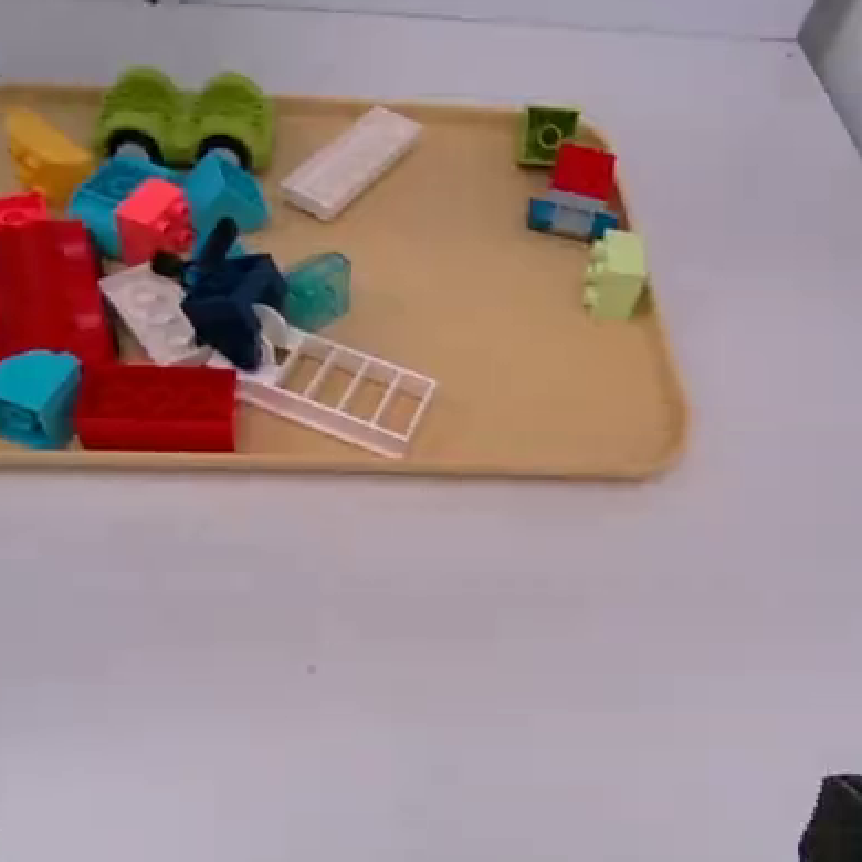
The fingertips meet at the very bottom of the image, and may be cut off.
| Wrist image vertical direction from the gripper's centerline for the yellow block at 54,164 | Up. |
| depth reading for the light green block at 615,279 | 17 in. |
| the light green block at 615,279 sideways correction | 4 in right. |
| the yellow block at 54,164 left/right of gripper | Left. |
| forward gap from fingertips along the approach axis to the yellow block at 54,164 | 15 in. |
